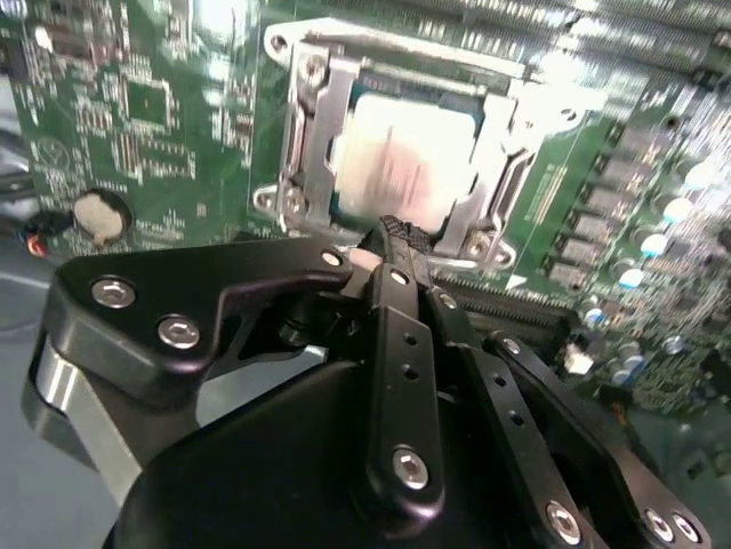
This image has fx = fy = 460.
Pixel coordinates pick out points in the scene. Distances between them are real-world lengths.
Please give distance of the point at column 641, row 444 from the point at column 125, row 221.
9.3 inches.
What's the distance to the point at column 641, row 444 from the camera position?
7.7 inches.
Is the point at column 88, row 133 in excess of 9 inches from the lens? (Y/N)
N.
